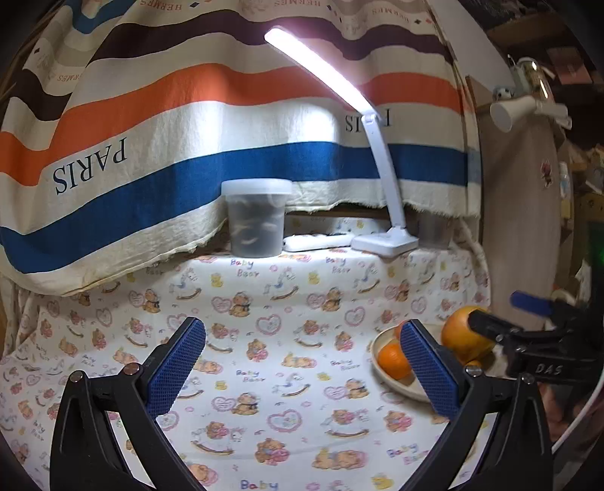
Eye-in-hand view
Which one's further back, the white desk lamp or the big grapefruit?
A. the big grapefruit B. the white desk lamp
B
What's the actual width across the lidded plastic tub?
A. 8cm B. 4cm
A
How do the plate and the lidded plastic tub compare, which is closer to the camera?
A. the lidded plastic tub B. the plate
B
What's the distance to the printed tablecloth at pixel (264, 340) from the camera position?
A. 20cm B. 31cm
B
